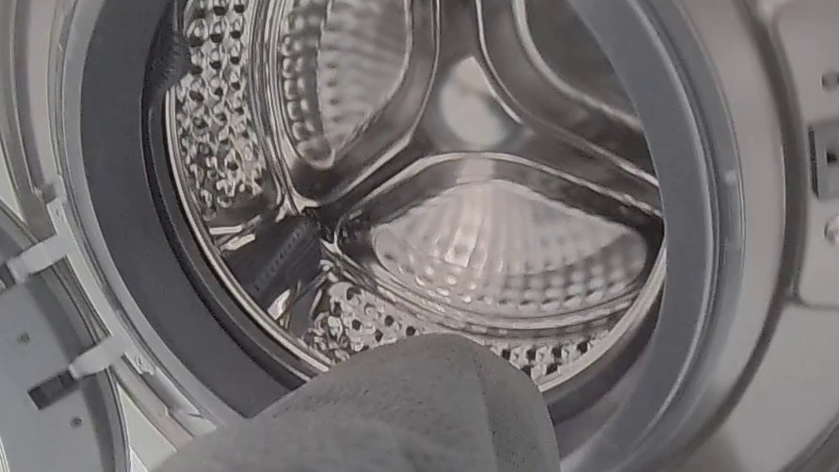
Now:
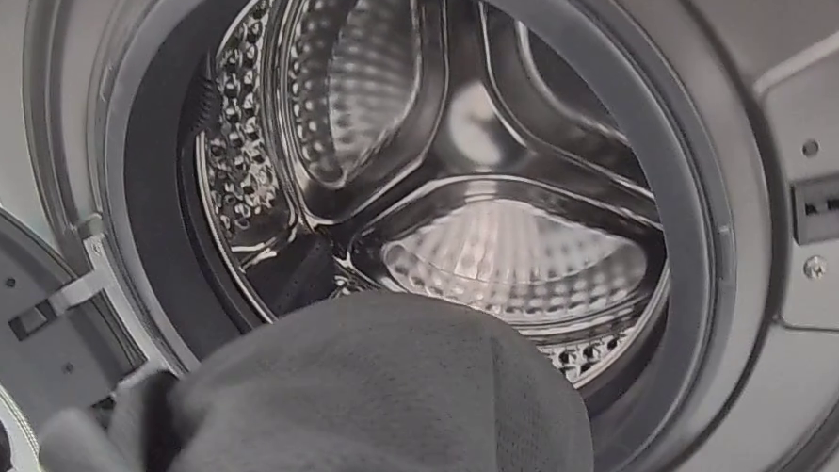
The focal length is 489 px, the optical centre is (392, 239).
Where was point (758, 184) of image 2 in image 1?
[769, 125]
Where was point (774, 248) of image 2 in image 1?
[789, 205]
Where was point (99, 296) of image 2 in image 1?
[60, 264]
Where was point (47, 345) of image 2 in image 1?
[4, 313]
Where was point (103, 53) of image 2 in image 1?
[63, 1]
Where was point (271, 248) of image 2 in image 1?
[253, 229]
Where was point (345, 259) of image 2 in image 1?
[331, 243]
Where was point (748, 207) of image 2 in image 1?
[758, 153]
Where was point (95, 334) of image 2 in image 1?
[54, 304]
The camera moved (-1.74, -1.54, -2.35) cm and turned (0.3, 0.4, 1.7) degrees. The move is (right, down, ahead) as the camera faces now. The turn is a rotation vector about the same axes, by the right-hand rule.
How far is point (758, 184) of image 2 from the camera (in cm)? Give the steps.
Match in image 1: (769, 125)
Lens distortion: too large to triangulate
Depth ≈ 13.5 cm
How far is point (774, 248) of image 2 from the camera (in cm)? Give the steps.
Match in image 1: (789, 205)
Lens distortion: too large to triangulate
Depth ≈ 14.0 cm
